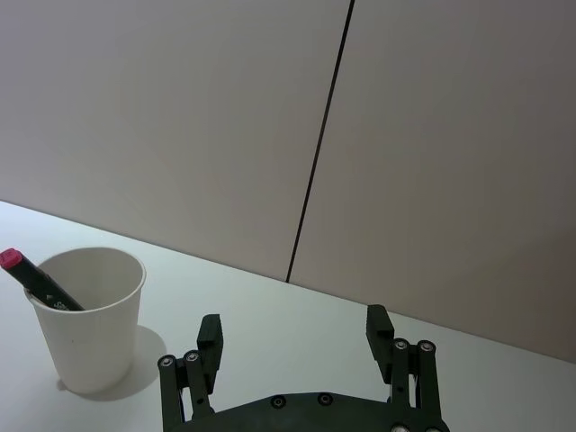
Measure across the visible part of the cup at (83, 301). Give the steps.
Physical size ≈ 12.7 cm
Edges: (70, 388), (92, 247)
Size in the image = sqrt((92 - 70)^2 + (388 - 247)^2) = 143 px
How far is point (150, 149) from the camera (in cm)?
47.8
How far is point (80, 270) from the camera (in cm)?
32.6
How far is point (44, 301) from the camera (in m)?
0.27
